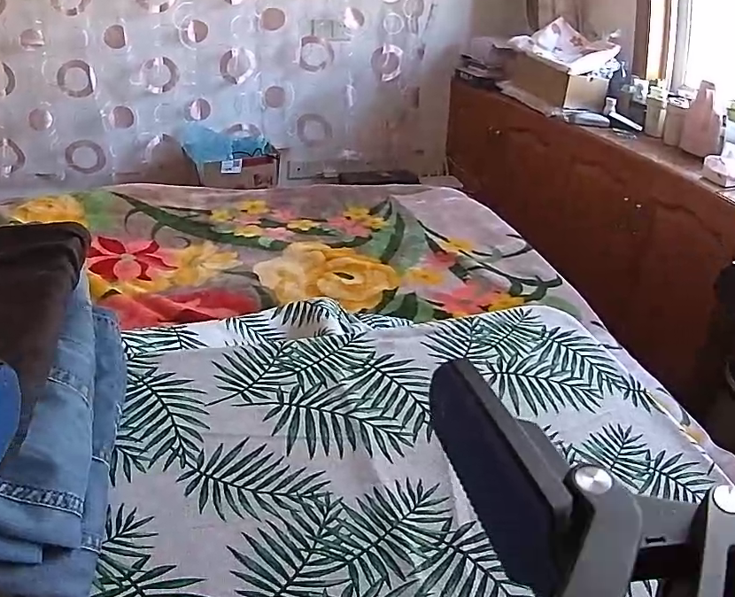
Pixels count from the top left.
<question>Report the depth value at point (424, 384). Answer in m. Round it.</question>
<answer>Roughly 0.5 m from the viewpoint.</answer>
<question>What depth would a depth sensor at the camera report for the bed at (326, 476) (m)? Round it.</question>
<answer>0.4 m from the camera.</answer>
<question>How far off is the bed at (326, 476) from point (433, 96) (m)? Round it.</question>
<answer>2.1 m or so.</answer>
<question>Identify the one closer to the camera: point (422, 167) or point (558, 166).</question>
<answer>The nearer one is point (558, 166).</answer>
<question>Say the depth of point (210, 65). Answer in m. Round it.</question>
<answer>Point (210, 65) sits about 1.8 m away.</answer>
